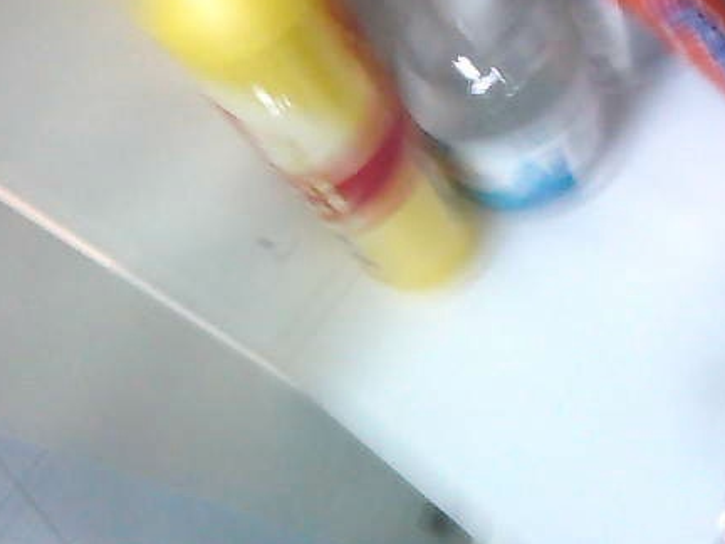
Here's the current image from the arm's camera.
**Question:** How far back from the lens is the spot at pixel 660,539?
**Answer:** Somewhere near 28.1 cm.

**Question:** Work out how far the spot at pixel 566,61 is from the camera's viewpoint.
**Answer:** 31.6 cm or so.

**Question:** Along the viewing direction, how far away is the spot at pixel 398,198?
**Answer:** 31.5 cm or so.

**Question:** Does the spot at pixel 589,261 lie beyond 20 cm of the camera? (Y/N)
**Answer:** Y

